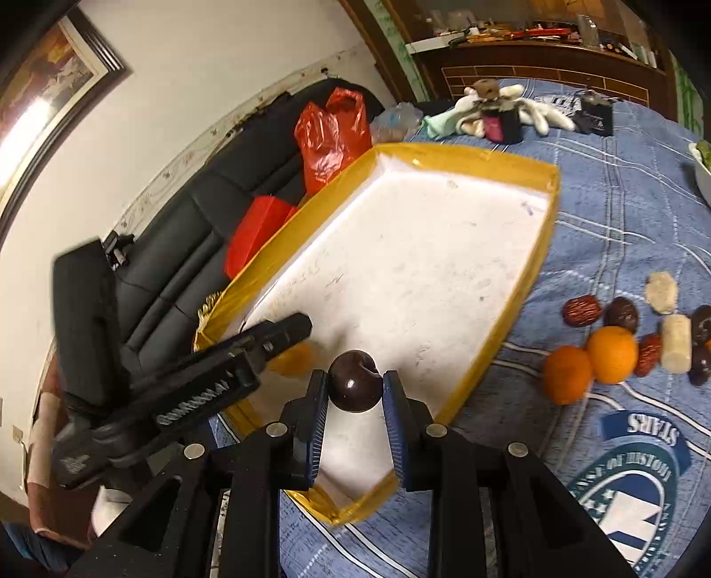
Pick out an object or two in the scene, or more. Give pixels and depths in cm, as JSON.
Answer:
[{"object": "dark plum", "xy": [356, 386], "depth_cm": 11.3}, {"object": "orange", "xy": [294, 360], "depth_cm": 21.8}]

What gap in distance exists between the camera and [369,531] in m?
0.12

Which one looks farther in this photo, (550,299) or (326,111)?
(326,111)

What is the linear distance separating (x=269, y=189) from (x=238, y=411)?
102.7cm

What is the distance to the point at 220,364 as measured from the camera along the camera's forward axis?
99 mm

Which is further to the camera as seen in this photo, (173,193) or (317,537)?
(173,193)

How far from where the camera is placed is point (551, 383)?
116mm

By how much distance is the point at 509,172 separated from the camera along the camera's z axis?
210 mm

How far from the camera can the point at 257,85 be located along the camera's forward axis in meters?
0.96

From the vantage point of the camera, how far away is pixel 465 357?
0.17m

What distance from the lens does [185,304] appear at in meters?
0.93

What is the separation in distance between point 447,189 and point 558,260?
0.480 feet

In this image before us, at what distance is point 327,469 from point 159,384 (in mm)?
124

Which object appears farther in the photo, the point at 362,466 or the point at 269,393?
the point at 269,393

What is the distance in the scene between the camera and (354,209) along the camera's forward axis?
31.4 centimetres

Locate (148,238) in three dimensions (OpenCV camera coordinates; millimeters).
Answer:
(-812, -274, 845)

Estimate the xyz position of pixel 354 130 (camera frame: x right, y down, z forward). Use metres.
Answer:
(0.011, -0.517, 0.680)

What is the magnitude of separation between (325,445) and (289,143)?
1.19m
